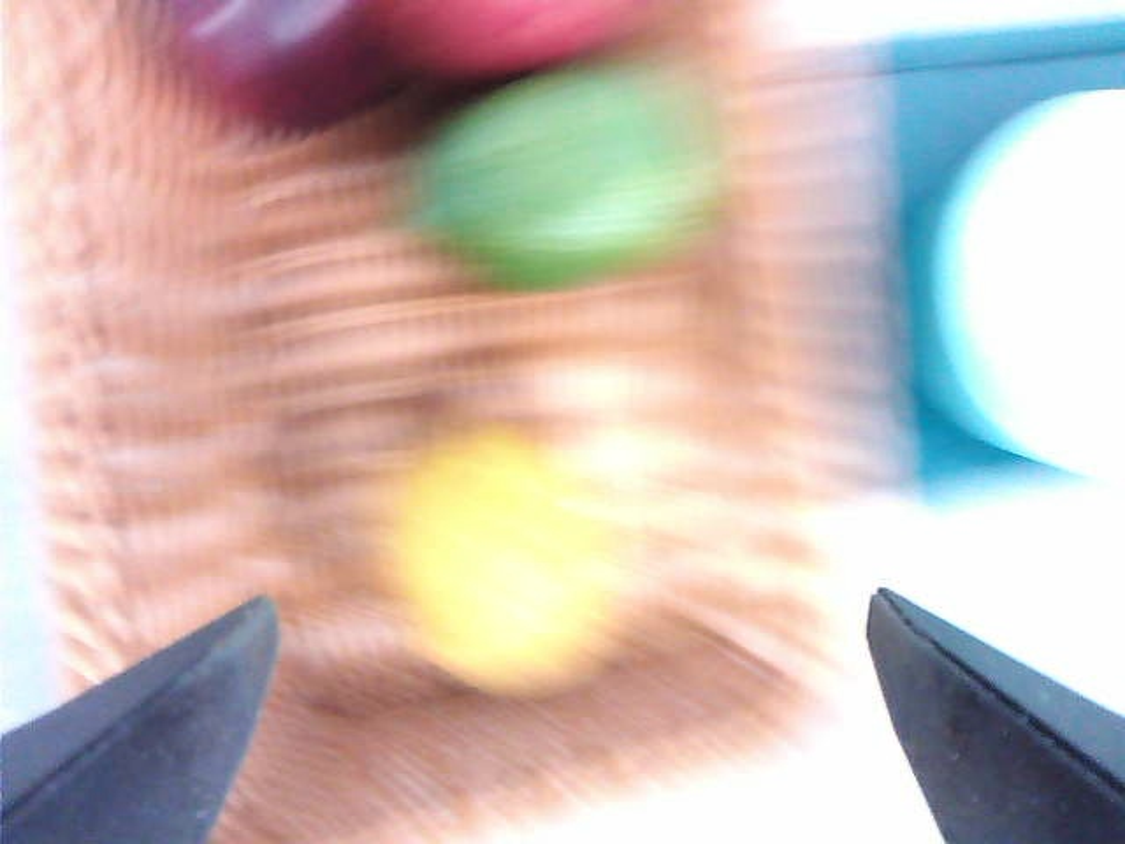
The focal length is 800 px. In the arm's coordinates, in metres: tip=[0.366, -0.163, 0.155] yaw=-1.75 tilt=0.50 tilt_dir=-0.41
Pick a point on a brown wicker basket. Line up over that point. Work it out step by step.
Brown wicker basket: pixel (252, 341)
Where the gripper would land: (542, 581)
Error right in the image ~ -0.083 m
Error up in the image ~ 0.069 m
Image right, in the arm's axes = (cos(yaw), sin(yaw)) = (cos(-1.75), sin(-1.75)) = (-0.178, -0.984)
Image up, in the arm's axes = (-sin(yaw), cos(yaw)) = (0.984, -0.178)
Move = error right * image right + error up * image up = -0.083 * (-0.178, -0.984) + 0.069 * (0.984, -0.178) = (0.083, 0.069) m
Goal = tip + move = (0.366, -0.163) + (0.083, 0.069) = (0.449, -0.094) m
Length of the move = sqrt(0.083**2 + 0.069**2) = 0.108 m
Already lined up (within 0.02 m)? 0.108 >= 0.02, so no
